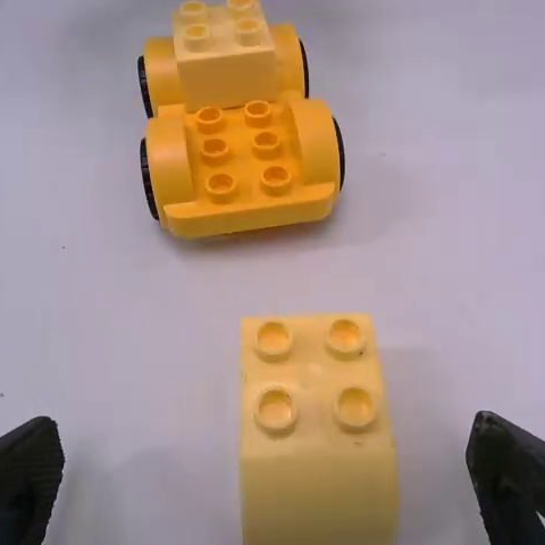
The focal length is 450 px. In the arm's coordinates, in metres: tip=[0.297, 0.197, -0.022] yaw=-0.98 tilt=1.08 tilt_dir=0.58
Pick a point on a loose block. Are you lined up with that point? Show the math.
Loose block: at (317, 455)
Where the gripper would land, going straight down: (263, 441)
Gap right in the picture ≈ 0.011 m
Gap up in the picture ≈ -0.005 m
Picture right, in the arm's axes = (cos(yaw), sin(yaw)) = (cos(-0.98), sin(-0.98)) = (0.557, -0.830)
Picture up, in the arm's axes = (-sin(yaw), cos(yaw)) = (0.830, 0.557)
Move = gap right × picture right + gap up × picture up = 0.011 × (0.557, -0.830) + (-0.005) × (0.830, 0.557) = (0.002, -0.012) m
Target = tip + move = (0.297, 0.197) + (0.002, -0.012) = (0.299, 0.185) m
Distance to move = √(0.002² + (-0.012)²) = 0.012 m
Lined up (within 0.02 m)? 0.012 < 0.02, so yes
